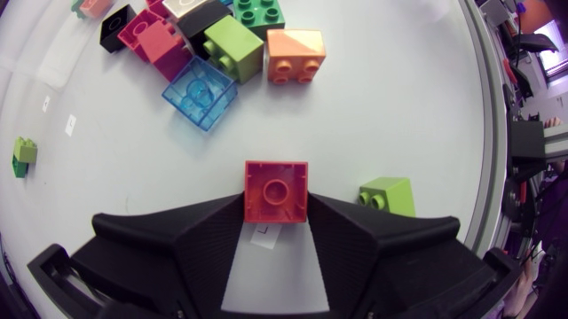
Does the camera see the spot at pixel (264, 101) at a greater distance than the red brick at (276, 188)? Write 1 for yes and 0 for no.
1

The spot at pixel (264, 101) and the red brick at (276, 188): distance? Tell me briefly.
Close to 0.058 m.

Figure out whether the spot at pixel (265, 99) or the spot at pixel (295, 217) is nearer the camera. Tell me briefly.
The spot at pixel (295, 217), by the look of it.

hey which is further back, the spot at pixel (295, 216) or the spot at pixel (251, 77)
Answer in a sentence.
It would be the spot at pixel (251, 77).

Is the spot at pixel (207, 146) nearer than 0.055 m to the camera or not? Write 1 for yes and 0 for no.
0

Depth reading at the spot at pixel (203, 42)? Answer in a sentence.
I'd estimate 0.107 m.

